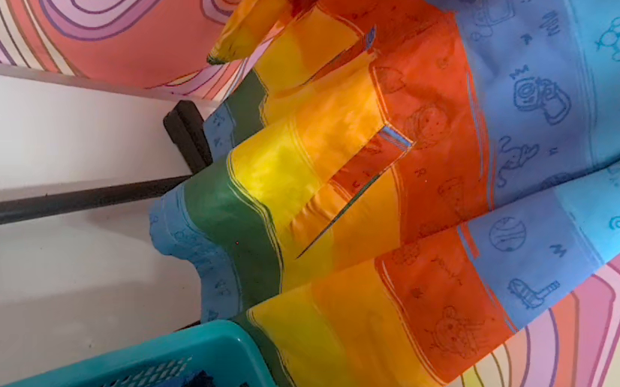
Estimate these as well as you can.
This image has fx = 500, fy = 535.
Next: the spot at (392, 316) or the spot at (10, 76), which is closer to the camera? Answer: the spot at (392, 316)
Tell me the distance from the viewpoint to the spot at (368, 353). Answer: 35.5 centimeters
What's the depth of the spot at (509, 166) in this frame? Answer: 32.7 centimeters
Can you tell how far the spot at (309, 109) is from the camera? Answer: 35.6 centimeters
i need the depth for the spot at (384, 325) Answer: 34.9 centimeters
For this image, determine the depth of the spot at (430, 106). Answer: 33.7 centimeters
